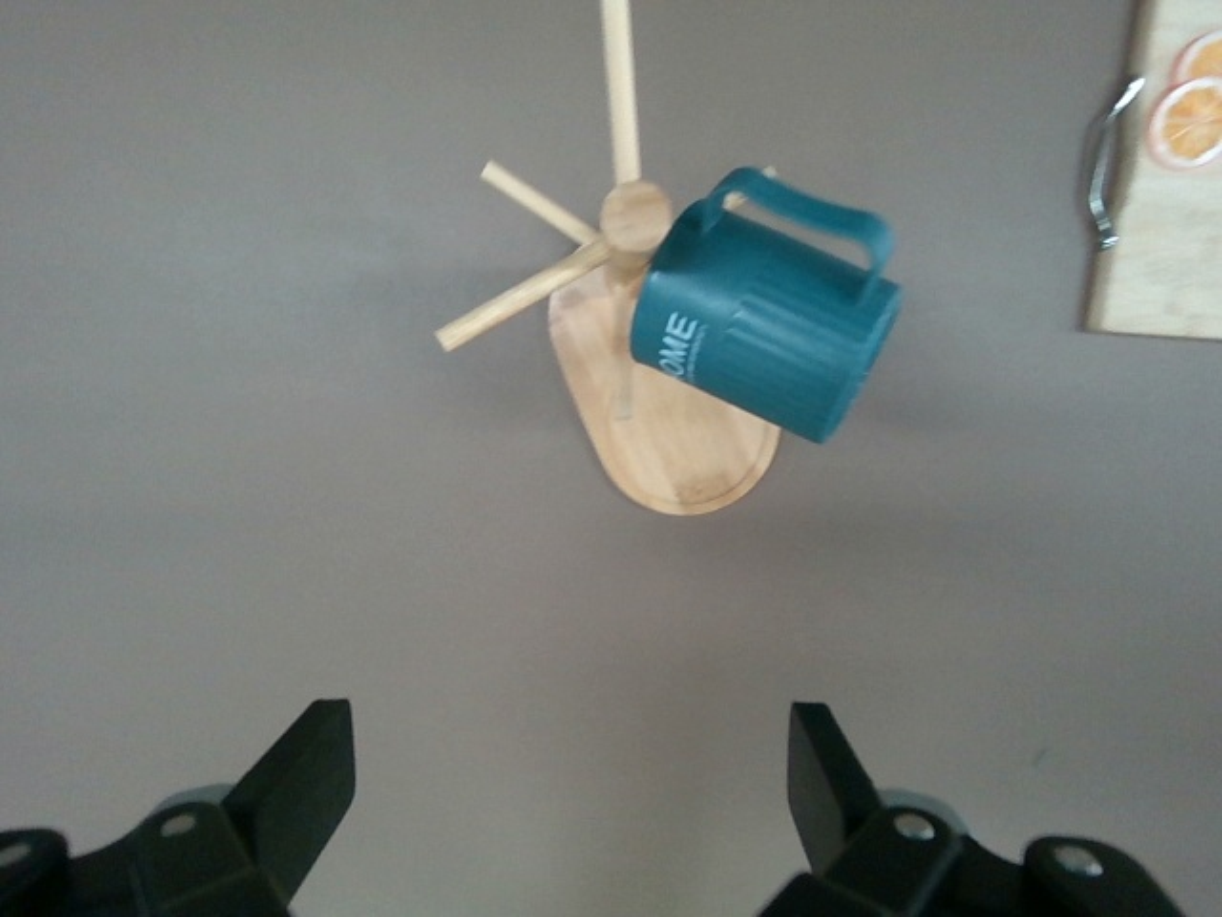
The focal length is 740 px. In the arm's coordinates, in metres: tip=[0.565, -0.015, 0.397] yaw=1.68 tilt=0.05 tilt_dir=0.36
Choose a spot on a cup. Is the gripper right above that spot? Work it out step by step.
Cup: at (768, 329)
Going straight down, the gripper lands at: (597, 474)
Gap right in the picture ≈ 0.075 m
Gap up in the picture ≈ 0.096 m
Picture right, in the arm's axes = (cos(yaw), sin(yaw)) = (cos(1.68), sin(1.68)) = (-0.109, 0.994)
Picture up, in the arm's axes = (-sin(yaw), cos(yaw)) = (-0.994, -0.109)
Move = gap right * picture right + gap up * picture up = 0.075 * (-0.109, 0.994) + 0.096 * (-0.994, -0.109) = (-0.104, 0.064) m
Target = tip + move = (0.565, -0.015) + (-0.104, 0.064) = (0.461, 0.049) m
Length of the move = sqrt((-0.104)^2 + 0.064^2) = 0.122 m
Lined up (within 0.02 m)? 0.122 >= 0.02, so no
